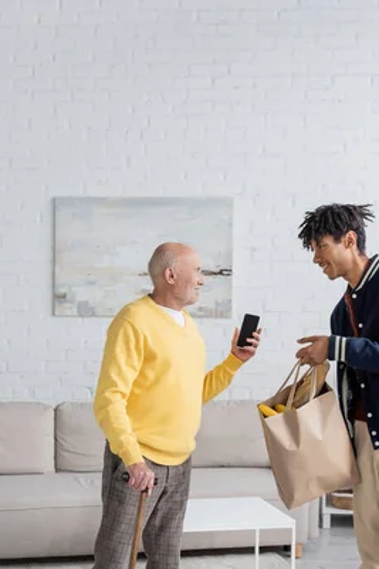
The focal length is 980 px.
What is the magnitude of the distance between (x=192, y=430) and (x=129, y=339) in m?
0.37

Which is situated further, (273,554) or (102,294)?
(102,294)

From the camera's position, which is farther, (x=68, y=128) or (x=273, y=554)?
(x=68, y=128)

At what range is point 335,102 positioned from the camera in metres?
5.64

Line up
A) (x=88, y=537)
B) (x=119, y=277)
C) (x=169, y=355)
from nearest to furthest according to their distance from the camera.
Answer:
1. (x=169, y=355)
2. (x=88, y=537)
3. (x=119, y=277)

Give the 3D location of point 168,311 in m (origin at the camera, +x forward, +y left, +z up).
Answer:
(2.93, 0.06, -0.08)

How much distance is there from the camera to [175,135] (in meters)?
5.62

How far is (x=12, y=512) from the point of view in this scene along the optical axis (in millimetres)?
4437

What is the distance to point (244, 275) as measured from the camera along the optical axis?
5.64 meters

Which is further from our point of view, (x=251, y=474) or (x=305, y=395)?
(x=251, y=474)

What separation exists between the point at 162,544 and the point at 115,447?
0.48 m

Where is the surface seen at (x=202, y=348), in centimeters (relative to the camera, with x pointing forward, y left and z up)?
(301, -4, -20)

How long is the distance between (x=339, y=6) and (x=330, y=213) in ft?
10.2

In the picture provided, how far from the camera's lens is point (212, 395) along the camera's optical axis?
3149 mm

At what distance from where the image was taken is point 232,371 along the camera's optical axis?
3.10 meters

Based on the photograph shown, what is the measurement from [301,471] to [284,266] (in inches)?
112

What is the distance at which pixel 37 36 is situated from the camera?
5.60 m

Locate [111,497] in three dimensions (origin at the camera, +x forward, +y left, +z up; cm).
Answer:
(287, 23, -63)

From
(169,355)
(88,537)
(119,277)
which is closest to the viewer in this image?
(169,355)

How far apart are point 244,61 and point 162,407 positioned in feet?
10.6

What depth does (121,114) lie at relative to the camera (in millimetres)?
5617

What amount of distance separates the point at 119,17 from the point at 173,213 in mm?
1144

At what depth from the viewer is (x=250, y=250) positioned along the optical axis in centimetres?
563
